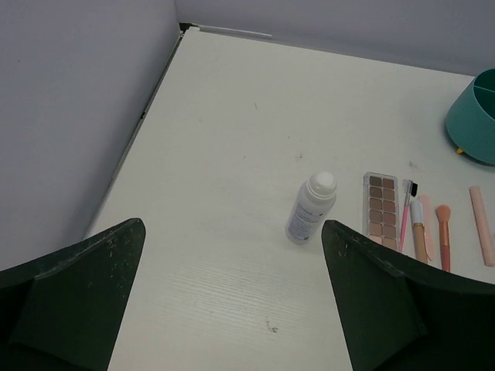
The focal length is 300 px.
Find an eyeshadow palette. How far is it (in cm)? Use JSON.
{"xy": [380, 193], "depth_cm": 48.0}
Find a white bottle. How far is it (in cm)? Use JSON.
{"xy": [317, 196], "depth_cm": 31.7}
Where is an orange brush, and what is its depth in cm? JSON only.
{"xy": [442, 212], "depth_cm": 46.6}
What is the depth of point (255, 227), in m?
0.454
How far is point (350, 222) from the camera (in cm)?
46.1
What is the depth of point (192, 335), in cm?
38.4
